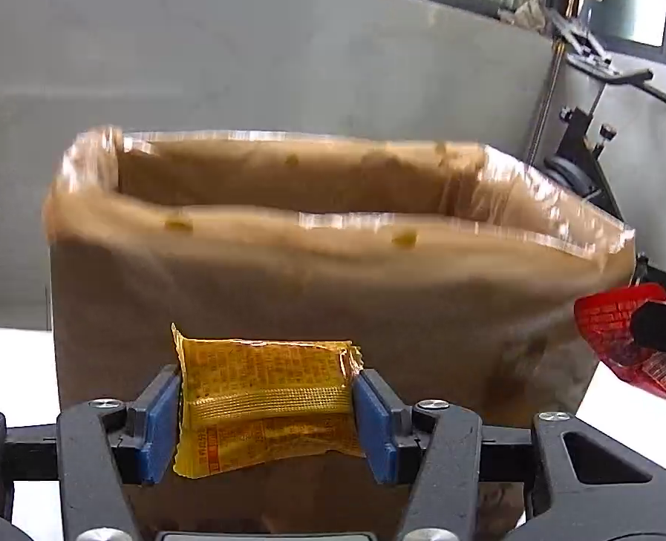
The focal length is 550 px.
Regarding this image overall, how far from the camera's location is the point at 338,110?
1641mm

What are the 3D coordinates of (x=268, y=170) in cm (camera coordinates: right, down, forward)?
(-4.6, -7.3, 39.8)

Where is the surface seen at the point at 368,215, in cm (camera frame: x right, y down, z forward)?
(2.8, -4.3, 43.4)

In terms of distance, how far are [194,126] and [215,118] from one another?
0.206ft

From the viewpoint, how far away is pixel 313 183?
0.413 metres

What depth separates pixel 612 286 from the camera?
269 mm

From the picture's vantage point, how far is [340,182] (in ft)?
1.378

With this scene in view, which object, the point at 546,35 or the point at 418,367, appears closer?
the point at 418,367

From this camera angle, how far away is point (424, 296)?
0.236 metres

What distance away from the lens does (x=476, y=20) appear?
1715mm

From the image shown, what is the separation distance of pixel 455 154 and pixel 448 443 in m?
0.381

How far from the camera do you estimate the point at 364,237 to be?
221 mm

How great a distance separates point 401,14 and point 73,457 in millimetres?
1742

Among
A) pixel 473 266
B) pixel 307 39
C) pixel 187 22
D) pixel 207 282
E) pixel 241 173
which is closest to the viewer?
pixel 207 282

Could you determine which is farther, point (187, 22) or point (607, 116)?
point (607, 116)

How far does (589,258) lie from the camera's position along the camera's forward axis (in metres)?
0.259

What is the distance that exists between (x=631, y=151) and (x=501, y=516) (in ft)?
5.749

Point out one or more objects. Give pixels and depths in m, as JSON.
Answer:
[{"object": "open cardboard box", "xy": [336, 282], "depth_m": 0.222}, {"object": "yellow snack packet", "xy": [263, 401], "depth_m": 0.143}]
